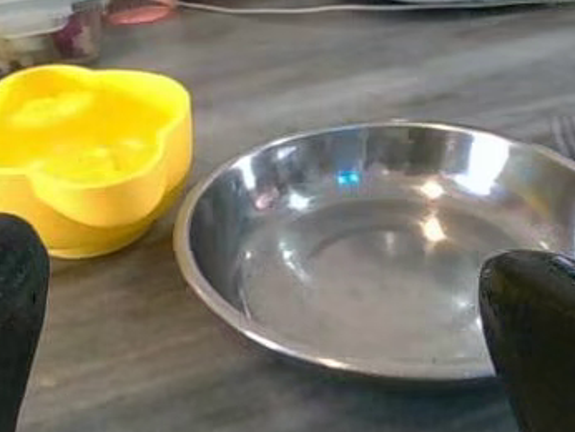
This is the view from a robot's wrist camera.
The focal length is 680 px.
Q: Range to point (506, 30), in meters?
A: Maybe 0.502 m.
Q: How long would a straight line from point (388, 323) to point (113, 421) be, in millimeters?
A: My estimate is 101 mm.
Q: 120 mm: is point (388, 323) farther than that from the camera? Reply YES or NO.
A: YES
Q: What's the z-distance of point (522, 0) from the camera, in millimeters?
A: That's 547 mm.
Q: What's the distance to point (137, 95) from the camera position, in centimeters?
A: The camera is 30.8 cm from point (137, 95).
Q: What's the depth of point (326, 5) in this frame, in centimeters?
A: 58.8 cm.
